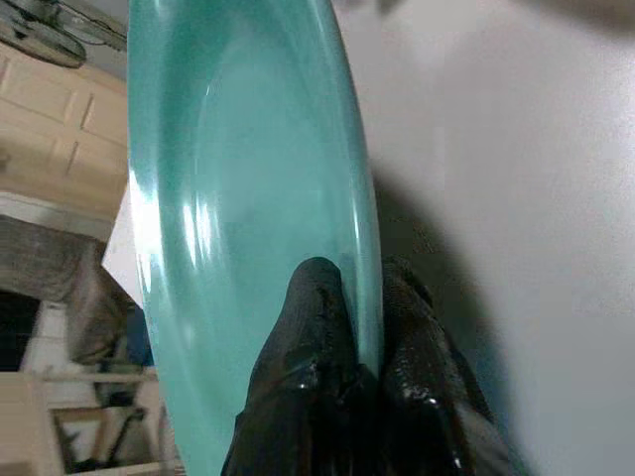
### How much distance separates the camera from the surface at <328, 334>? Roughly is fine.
6 cm

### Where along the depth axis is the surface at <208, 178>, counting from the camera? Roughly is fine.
18 cm

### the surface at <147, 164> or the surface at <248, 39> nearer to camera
the surface at <248, 39>

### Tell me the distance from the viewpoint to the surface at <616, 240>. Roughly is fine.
10 cm

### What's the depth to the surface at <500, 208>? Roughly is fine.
12 cm

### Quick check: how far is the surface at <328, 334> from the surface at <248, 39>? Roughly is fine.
11 cm

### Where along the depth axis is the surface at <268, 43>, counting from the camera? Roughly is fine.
12 cm

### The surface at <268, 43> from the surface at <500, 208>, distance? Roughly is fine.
9 cm

